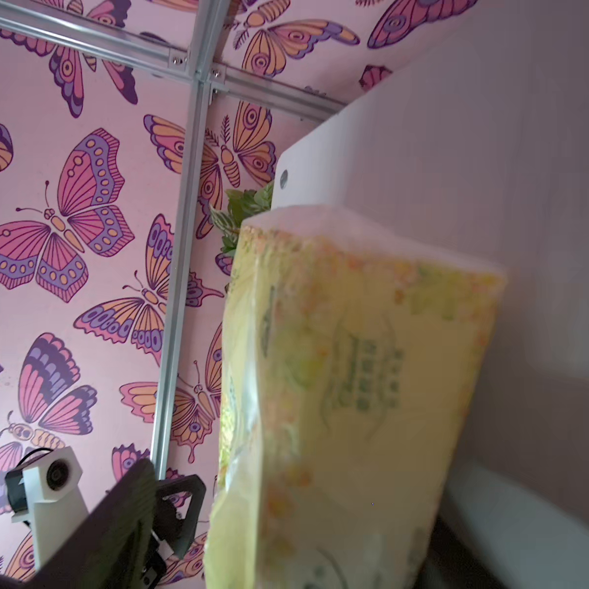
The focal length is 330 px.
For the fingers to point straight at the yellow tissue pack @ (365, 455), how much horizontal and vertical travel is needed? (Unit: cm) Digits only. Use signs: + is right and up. [2, 4]
